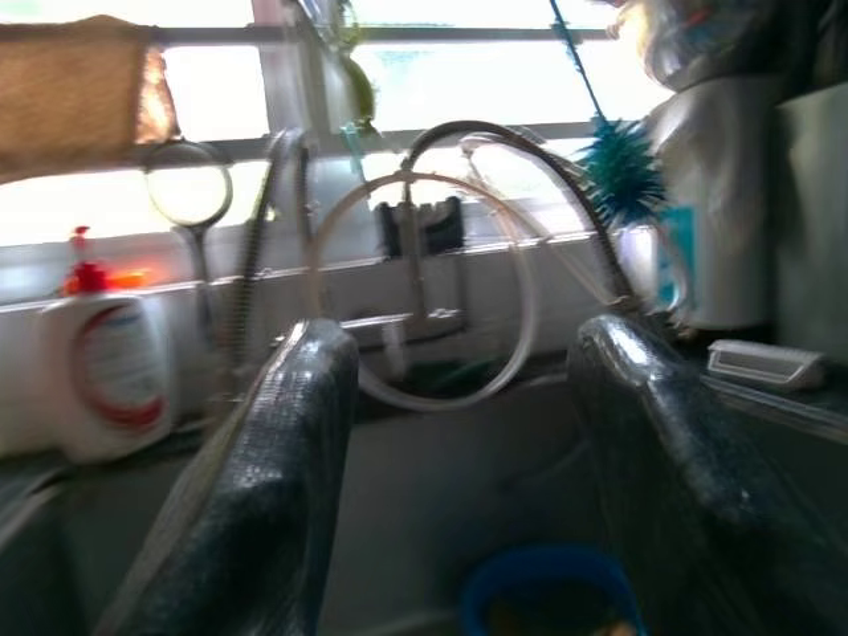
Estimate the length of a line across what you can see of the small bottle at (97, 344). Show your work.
Physical span ≈ 18.1 cm
Opposite edges: (77, 229), (118, 456)
Apparent span = sqrt((118 - 77)^2 + (456 - 229)^2) = 231 px
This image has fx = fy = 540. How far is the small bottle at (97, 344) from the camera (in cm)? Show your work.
Distance = focal length * physical span / apparent span = 540 * 18.1 / 231 = 42.3 cm
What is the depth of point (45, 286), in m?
0.503
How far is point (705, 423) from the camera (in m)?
0.065
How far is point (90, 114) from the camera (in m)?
0.447
